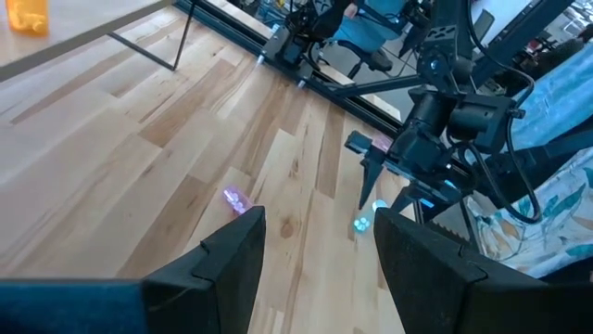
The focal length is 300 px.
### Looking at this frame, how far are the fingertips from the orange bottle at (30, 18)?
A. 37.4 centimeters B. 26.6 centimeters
B.

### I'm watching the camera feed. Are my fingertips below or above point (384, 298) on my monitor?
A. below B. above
B.

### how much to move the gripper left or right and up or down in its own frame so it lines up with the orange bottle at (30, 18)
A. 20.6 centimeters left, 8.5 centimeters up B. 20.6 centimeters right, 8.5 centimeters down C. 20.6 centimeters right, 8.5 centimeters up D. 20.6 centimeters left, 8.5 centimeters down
A.

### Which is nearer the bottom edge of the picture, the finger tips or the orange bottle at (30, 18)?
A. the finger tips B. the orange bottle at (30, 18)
A.

